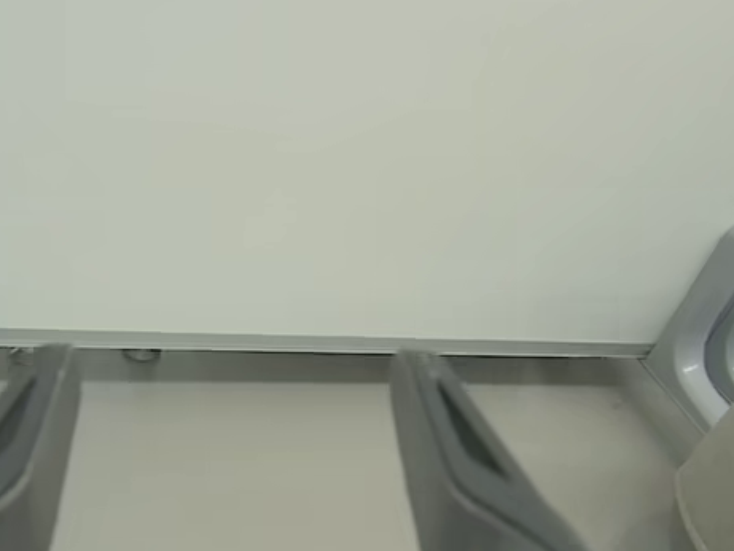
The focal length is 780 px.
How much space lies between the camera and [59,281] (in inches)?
24.30

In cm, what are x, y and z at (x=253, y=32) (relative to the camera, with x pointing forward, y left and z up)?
(55.6, 7.9, 17.1)

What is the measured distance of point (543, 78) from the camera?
0.660m

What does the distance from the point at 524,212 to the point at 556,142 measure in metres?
0.068

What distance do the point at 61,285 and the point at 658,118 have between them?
52.3 cm

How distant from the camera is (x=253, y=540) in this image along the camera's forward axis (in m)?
0.630

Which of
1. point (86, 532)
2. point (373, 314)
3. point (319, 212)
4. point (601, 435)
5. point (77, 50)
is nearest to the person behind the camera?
point (77, 50)

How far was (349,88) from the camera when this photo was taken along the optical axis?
60.8 cm

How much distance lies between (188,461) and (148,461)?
3.6cm

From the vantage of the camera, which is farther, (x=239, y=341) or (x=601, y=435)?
(x=601, y=435)

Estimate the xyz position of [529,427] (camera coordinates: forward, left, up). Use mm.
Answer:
(857, -168, -161)

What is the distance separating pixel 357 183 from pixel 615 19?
0.747ft

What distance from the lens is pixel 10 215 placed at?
568 mm

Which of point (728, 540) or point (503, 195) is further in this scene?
point (503, 195)

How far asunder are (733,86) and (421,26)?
29.7 cm

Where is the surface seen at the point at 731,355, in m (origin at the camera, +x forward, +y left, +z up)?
(0.918, -0.387, -0.089)

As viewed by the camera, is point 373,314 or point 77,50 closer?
point 77,50

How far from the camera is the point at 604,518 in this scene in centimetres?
77.5

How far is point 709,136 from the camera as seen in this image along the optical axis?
2.470 feet

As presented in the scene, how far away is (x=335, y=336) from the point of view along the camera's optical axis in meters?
0.755

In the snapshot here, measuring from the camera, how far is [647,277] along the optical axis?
33.09 inches

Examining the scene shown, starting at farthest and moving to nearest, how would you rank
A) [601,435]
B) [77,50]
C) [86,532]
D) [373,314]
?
[601,435]
[373,314]
[86,532]
[77,50]

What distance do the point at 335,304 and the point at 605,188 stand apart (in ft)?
0.852
